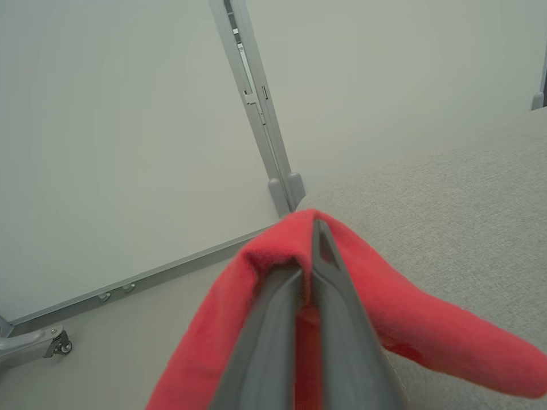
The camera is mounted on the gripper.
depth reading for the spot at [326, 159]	868 mm
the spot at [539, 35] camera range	788 mm
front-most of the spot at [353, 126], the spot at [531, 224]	the spot at [531, 224]
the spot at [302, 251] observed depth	83 mm
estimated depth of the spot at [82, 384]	733 mm
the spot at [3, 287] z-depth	866 mm
